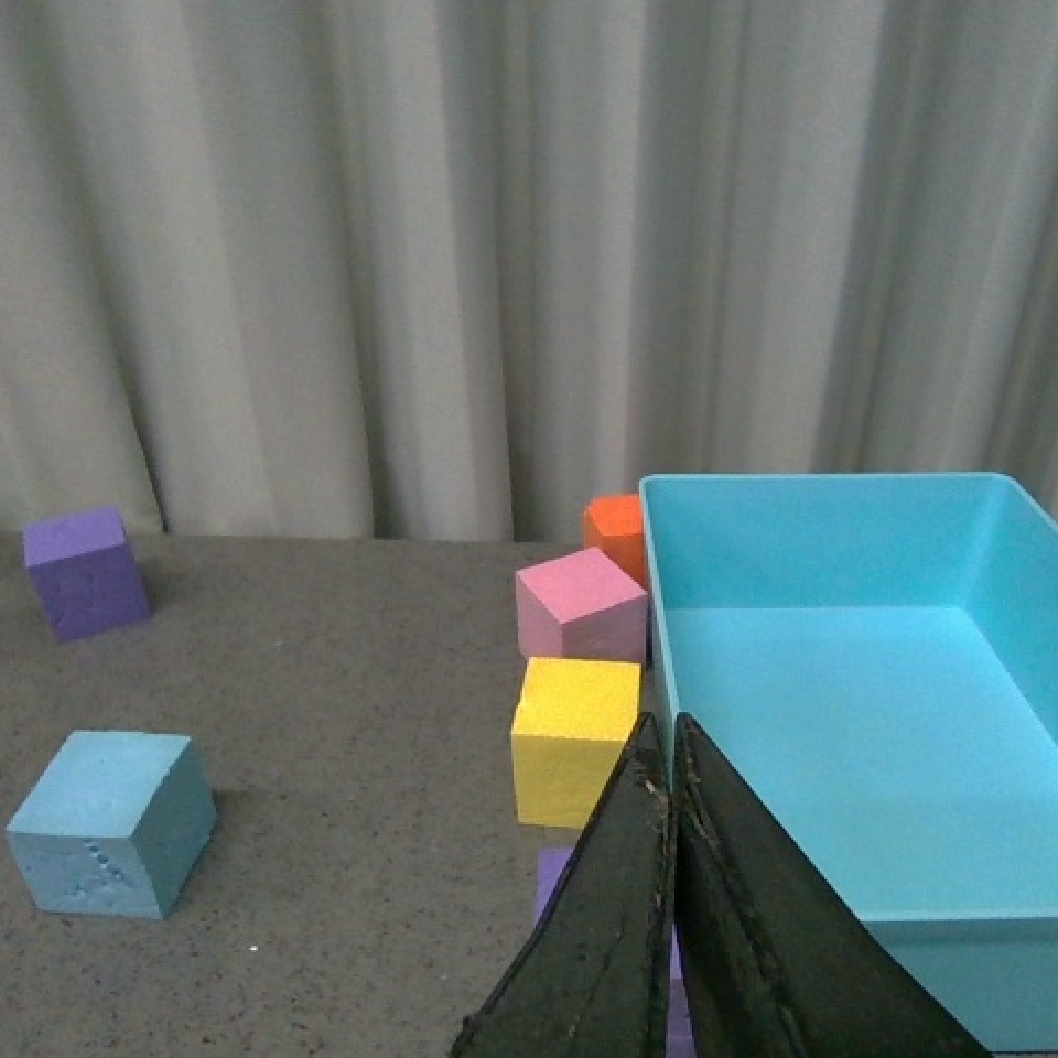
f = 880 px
larger camera distance the pink cube at pixel [580, 607] or the marked blue block at pixel [111, 832]: the pink cube
width (the marked blue block at pixel [111, 832]): 87 millimeters
distance from camera to the light-blue bin: 459 millimeters
